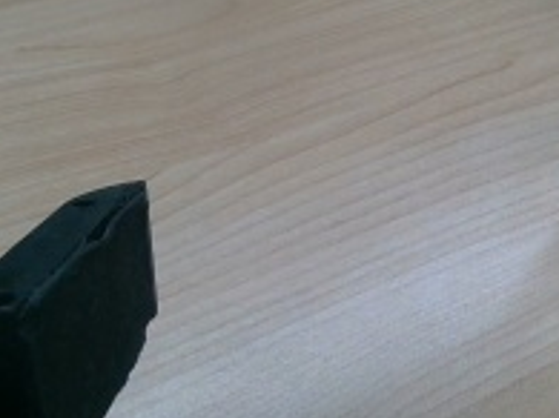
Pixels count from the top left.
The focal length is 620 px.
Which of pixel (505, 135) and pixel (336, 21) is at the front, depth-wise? pixel (505, 135)
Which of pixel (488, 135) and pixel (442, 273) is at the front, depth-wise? pixel (442, 273)
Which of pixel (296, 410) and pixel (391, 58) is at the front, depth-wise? pixel (296, 410)
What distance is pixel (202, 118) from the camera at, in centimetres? approximately 24 cm
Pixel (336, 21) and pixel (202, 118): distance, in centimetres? approximately 9 cm
